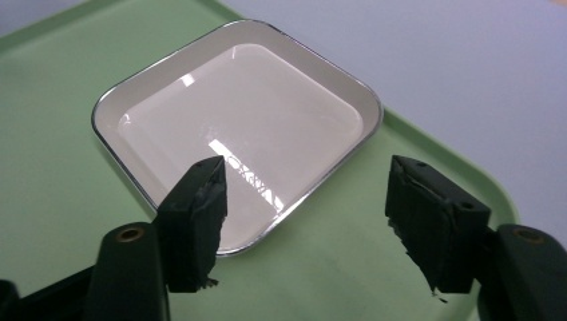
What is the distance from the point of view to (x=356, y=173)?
0.592ft

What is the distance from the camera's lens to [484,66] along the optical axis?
9.06 inches

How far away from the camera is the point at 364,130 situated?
197mm

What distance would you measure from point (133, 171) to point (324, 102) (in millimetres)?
138

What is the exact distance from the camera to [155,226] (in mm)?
71

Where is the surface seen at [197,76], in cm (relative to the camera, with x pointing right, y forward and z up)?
(-6.7, 22.8, 6.6)

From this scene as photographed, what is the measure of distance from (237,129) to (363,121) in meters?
0.087

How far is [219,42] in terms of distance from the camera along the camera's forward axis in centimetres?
23.7

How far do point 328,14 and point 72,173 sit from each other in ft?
0.803

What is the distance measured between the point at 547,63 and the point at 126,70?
1.116 ft

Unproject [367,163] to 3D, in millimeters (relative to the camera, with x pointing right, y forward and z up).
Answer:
(54, 184, -2)

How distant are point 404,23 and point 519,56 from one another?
0.314ft

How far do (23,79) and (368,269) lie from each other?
11.61 inches

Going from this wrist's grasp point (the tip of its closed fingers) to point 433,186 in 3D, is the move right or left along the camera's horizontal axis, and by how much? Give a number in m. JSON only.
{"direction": "right", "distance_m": 0.031}

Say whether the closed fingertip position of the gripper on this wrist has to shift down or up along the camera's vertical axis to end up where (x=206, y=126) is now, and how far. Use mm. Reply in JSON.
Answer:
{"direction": "up", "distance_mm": 33}

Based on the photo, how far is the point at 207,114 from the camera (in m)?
0.208

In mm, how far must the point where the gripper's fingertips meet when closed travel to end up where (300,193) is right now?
63

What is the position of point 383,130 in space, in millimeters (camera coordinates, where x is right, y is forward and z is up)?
(68, 196, 21)

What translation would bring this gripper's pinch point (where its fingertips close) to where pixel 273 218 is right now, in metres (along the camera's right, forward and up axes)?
(-0.014, 0.054, -0.025)

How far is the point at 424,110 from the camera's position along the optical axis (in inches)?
8.23

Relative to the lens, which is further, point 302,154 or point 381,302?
point 302,154

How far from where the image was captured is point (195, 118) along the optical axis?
0.680ft

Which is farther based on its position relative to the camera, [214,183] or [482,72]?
[482,72]

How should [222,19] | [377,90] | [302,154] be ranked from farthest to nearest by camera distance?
1. [222,19]
2. [377,90]
3. [302,154]

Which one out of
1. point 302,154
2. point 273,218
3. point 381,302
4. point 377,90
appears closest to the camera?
point 381,302

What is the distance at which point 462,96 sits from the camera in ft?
0.704
